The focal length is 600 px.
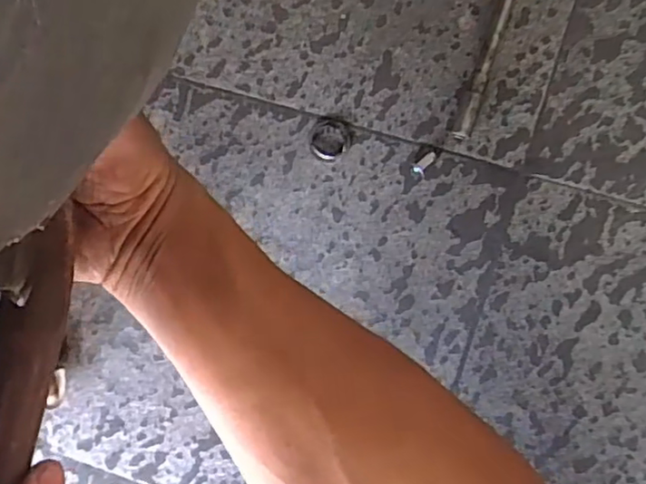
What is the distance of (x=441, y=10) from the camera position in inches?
15.95

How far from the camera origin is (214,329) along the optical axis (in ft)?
0.800

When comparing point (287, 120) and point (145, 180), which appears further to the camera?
point (287, 120)

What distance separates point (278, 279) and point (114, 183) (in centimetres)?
7.8

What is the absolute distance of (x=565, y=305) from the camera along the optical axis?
1.315 ft

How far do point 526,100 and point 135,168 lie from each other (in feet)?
0.892

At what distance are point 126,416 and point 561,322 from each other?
32.1cm

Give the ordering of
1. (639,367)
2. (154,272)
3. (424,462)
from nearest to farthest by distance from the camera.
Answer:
(424,462) < (154,272) < (639,367)

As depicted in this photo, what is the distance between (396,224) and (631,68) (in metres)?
0.182

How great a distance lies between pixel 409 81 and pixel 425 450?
0.869 ft

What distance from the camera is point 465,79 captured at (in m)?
0.401

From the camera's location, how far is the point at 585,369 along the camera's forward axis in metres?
0.401

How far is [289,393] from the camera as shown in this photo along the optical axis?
0.772ft

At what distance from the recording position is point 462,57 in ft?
1.325

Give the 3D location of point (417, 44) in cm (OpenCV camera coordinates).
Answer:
(6.5, -13.5, 40.9)

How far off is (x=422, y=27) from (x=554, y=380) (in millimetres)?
256

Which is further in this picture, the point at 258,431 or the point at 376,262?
the point at 376,262

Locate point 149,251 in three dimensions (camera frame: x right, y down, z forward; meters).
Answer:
(-0.073, 0.004, 0.253)

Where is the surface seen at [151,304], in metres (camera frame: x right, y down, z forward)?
(-0.073, 0.027, 0.255)

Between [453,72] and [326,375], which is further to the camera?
[453,72]

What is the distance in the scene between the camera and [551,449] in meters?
0.408

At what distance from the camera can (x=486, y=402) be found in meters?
0.414

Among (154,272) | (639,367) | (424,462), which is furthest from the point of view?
(639,367)
